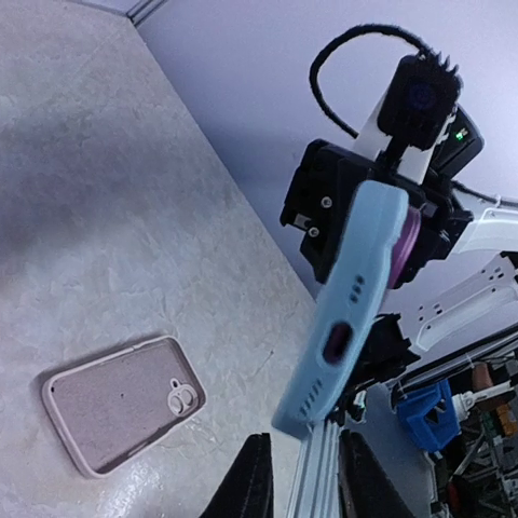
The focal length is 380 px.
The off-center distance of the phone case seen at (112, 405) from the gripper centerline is 13.8 centimetres left.
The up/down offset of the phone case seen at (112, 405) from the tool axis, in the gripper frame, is 11.6 centimetres down.
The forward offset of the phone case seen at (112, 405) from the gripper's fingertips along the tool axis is 11.0 centimetres.
